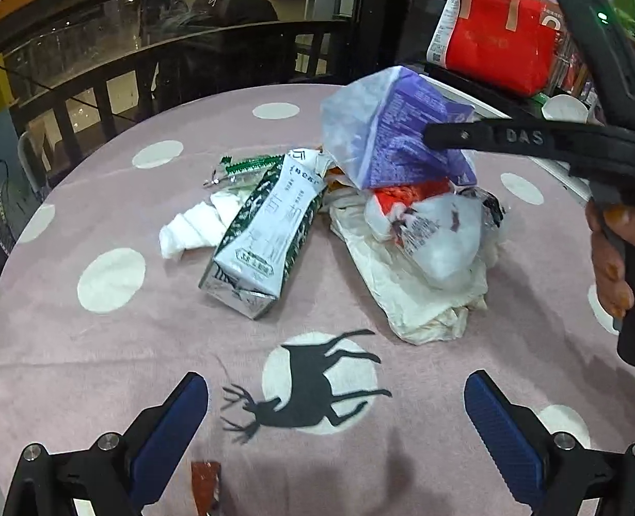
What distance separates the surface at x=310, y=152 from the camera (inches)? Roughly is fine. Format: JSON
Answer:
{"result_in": 11}
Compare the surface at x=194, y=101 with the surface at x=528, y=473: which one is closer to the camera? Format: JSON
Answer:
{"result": "surface at x=528, y=473"}
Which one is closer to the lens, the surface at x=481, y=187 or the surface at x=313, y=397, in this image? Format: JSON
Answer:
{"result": "surface at x=313, y=397"}
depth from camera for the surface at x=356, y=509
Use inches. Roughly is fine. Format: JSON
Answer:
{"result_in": 5}
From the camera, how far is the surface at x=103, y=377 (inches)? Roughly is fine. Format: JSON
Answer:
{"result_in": 7}
